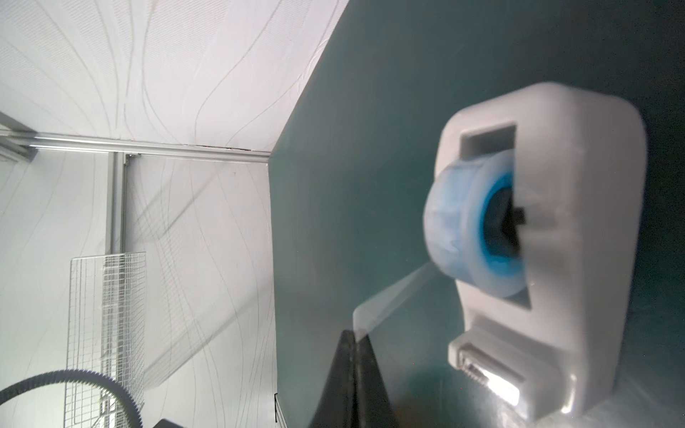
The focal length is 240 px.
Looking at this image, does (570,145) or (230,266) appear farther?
(230,266)

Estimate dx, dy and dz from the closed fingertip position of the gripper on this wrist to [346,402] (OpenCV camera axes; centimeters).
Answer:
(-0.1, -0.3, -3.1)

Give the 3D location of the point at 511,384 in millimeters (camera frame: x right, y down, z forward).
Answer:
(63, 62, 91)

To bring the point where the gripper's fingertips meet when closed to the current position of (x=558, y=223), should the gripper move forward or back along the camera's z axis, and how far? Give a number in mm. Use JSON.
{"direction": "back", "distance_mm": 21}

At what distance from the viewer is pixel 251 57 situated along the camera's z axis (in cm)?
39.2

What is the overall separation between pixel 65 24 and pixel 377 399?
0.530 meters

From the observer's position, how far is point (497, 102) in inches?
3.47

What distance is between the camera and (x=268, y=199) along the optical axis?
0.819 metres

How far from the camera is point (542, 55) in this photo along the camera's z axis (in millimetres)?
118

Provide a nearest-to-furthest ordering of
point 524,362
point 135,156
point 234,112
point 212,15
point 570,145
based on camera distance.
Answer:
point 570,145
point 524,362
point 212,15
point 234,112
point 135,156

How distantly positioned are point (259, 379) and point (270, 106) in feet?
2.398

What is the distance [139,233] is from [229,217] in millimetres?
225

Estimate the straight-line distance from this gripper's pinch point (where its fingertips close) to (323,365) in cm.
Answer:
32.7

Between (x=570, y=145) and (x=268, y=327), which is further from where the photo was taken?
(x=268, y=327)

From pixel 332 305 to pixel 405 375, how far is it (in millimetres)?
150

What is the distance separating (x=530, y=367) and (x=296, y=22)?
1.366 feet

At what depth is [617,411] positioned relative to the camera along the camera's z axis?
9.9 cm

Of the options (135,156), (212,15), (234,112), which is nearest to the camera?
(212,15)

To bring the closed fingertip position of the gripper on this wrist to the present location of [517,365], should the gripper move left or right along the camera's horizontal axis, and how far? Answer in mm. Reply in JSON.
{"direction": "right", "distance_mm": 68}

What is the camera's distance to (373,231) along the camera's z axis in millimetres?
250

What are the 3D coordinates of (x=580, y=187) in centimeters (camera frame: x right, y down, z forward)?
(7.0, -0.6, 7.2)

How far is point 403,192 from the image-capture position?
0.210m

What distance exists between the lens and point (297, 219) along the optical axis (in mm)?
492

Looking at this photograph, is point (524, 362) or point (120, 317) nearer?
point (524, 362)

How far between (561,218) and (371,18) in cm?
26.3

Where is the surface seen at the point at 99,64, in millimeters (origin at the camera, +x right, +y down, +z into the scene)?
(-394, -215, 382)

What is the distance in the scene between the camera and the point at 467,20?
156 mm
